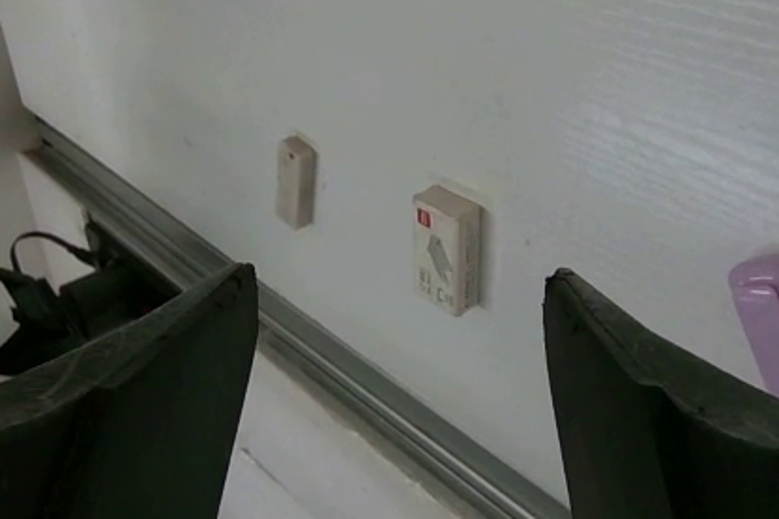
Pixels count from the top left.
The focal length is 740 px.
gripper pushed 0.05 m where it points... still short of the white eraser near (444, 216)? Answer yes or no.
Yes.

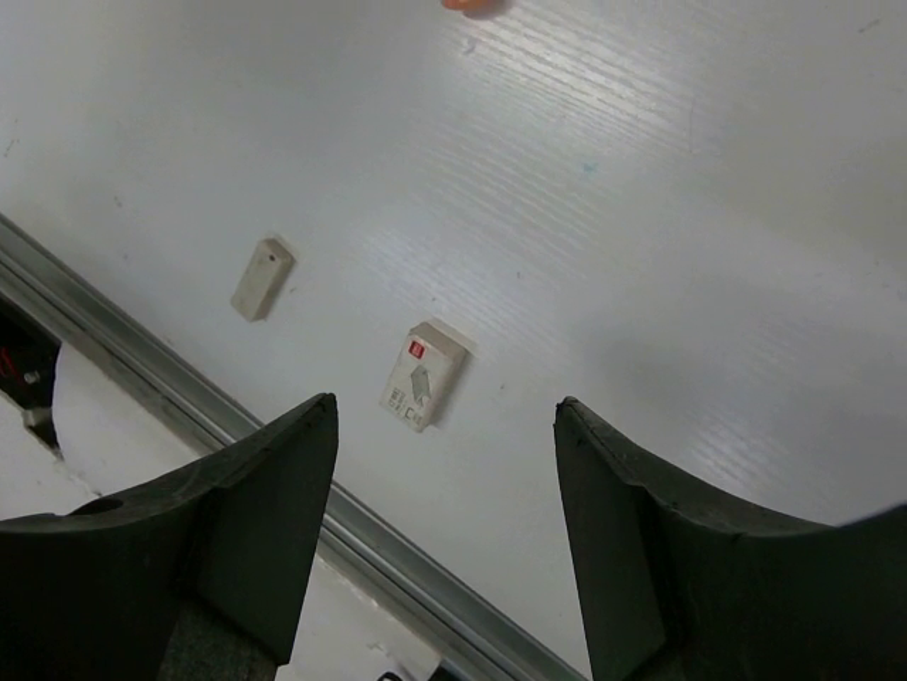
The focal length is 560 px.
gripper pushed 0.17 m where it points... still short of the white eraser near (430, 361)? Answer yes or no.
No.

